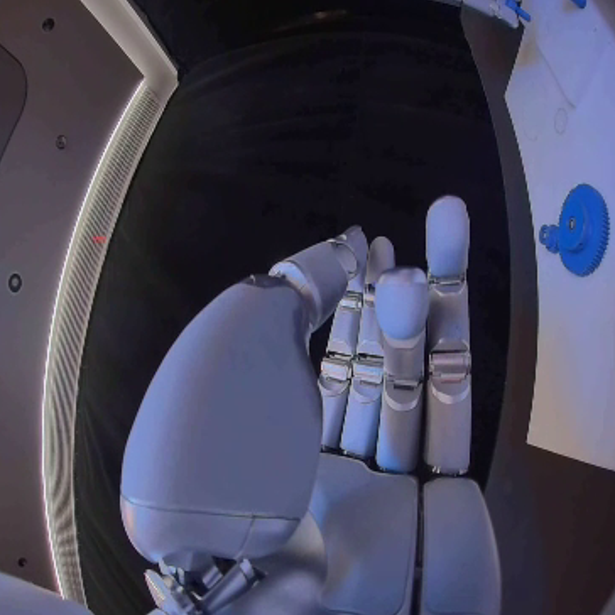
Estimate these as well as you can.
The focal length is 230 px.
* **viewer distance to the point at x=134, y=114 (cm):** 101
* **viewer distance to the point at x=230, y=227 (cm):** 76
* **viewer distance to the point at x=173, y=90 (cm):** 118
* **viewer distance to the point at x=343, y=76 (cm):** 75
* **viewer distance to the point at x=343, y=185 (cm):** 67
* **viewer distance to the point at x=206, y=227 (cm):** 80
